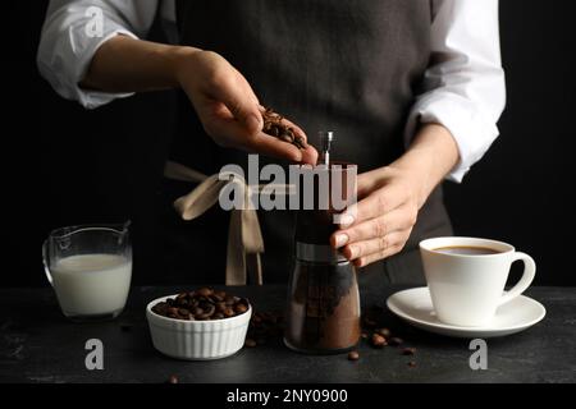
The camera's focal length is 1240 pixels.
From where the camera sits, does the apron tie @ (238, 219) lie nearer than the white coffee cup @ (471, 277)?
No.
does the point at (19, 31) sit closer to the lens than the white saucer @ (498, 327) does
No.
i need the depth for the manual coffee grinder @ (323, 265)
110.8 cm.
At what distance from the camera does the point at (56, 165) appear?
177.4 cm.
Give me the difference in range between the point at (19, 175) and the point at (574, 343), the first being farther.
63.3 cm.
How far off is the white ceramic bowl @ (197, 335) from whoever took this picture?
107.9 cm.
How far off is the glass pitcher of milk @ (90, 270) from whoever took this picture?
120.7 cm.
